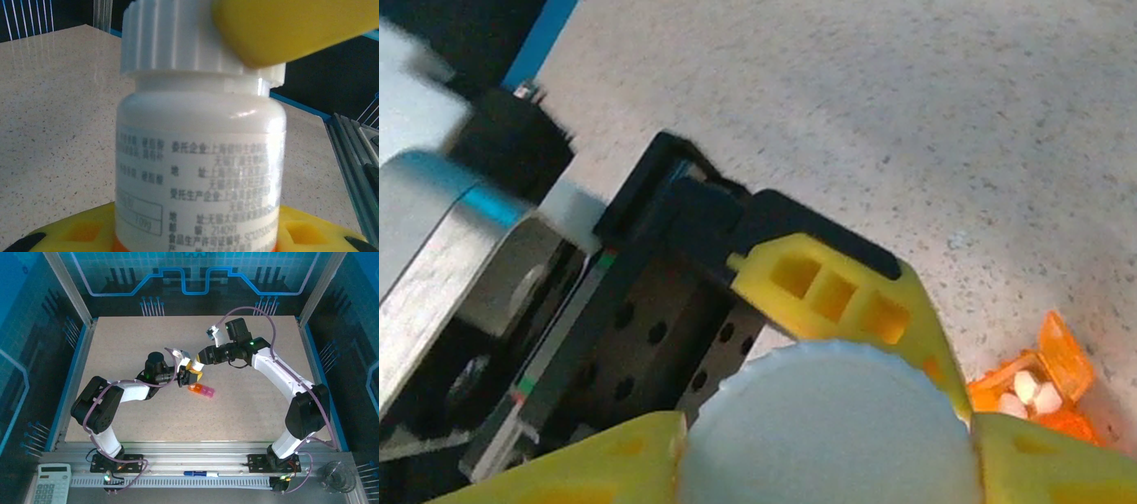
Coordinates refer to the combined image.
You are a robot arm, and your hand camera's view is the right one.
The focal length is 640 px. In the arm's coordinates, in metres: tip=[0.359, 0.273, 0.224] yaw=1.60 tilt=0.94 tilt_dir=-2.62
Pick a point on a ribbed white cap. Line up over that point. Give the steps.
Ribbed white cap: pixel (827, 475)
Going straight down, the gripper lands at: (830, 449)
Error right in the picture: about 0.007 m
Error up in the picture: about -0.003 m
Picture right, in the arm's axes = (cos(yaw), sin(yaw)) = (cos(1.60), sin(1.60)) = (-0.029, 1.000)
Picture up, in the arm's axes = (-sin(yaw), cos(yaw)) = (-1.000, -0.029)
Move = error right * picture right + error up * picture up = 0.007 * (-0.029, 1.000) + (-0.003) * (-1.000, -0.029) = (0.003, 0.007) m
Target = tip + move = (0.359, 0.273) + (0.003, 0.007) = (0.362, 0.280) m
Length of the move = sqrt(0.003^2 + 0.007^2) = 0.008 m
Lined up already (within 0.02 m)? 0.008 < 0.02, so yes
